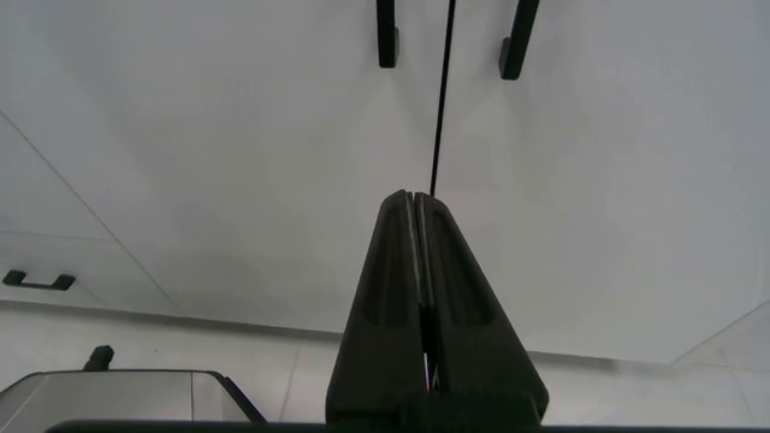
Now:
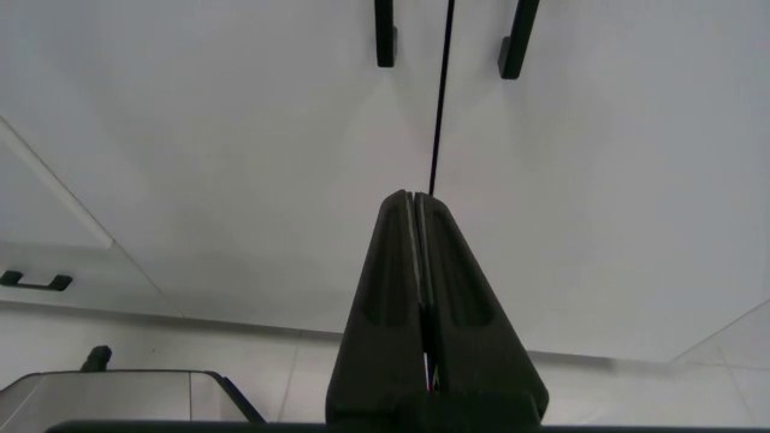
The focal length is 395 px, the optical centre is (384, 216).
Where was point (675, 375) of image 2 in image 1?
[677, 377]
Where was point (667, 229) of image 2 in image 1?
[668, 230]
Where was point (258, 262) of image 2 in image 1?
[259, 262]
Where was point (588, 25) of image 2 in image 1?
[589, 27]
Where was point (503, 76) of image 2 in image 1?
[503, 77]
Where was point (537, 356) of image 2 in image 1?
[538, 357]
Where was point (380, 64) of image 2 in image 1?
[382, 65]
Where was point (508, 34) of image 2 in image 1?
[508, 35]
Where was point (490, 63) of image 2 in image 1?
[490, 63]
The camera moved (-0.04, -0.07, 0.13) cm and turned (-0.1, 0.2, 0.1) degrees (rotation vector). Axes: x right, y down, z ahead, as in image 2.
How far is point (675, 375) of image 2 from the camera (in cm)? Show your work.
Same point in image 1: (677, 377)
Lens distortion: small
With the camera's turn undone = (677, 377) rotated by (0.1, -0.2, -0.1) degrees = (675, 375)
Shift in x = 675 - 675 = 0 px, too small to triangulate
Depth by eye ~ 69.4 cm
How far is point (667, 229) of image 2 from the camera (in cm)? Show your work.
Same point in image 1: (668, 230)
Lens distortion: small
With the camera's turn undone = (668, 230) rotated by (0.1, -0.2, -0.1) degrees = (666, 229)
Shift in x = 666 - 667 = -1 px, too small to triangulate
Depth by eye ~ 39.6 cm
